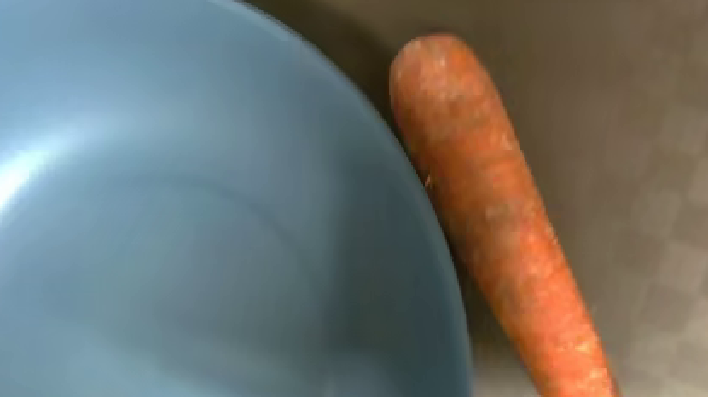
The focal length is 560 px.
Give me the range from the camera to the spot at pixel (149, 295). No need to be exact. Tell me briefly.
The depth of the spot at pixel (149, 295) is 15 centimetres.
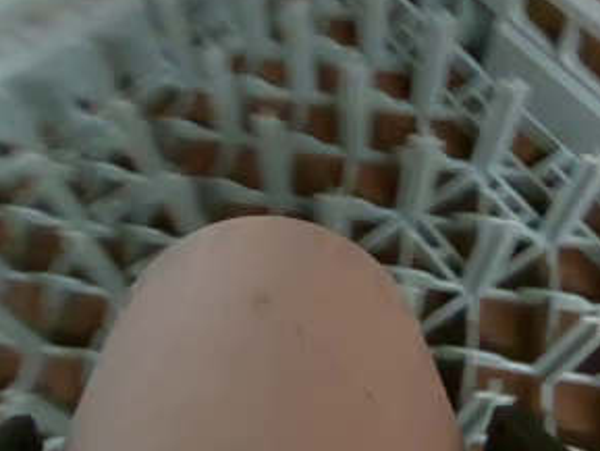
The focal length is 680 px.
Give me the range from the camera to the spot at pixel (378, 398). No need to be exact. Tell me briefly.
The depth of the spot at pixel (378, 398) is 9 centimetres.
